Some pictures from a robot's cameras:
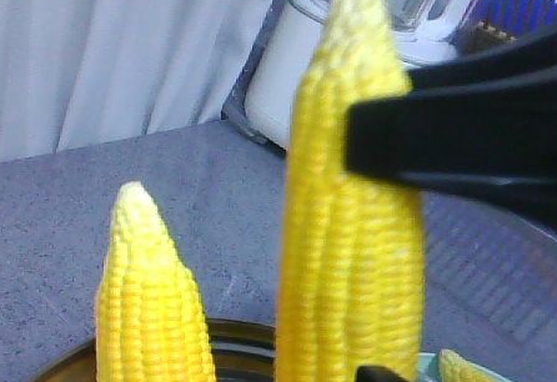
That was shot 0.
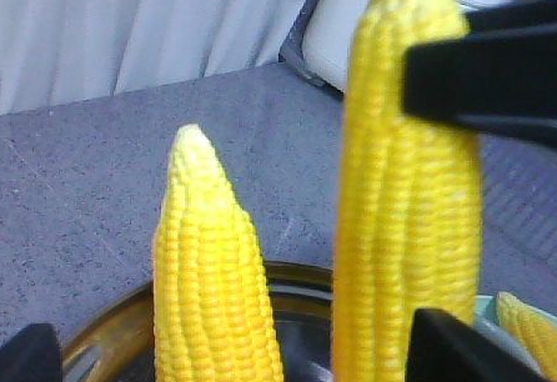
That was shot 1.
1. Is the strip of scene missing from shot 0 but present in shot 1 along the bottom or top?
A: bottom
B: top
A
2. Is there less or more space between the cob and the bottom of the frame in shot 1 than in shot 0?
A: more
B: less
A
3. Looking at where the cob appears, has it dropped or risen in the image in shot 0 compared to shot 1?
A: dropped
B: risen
A
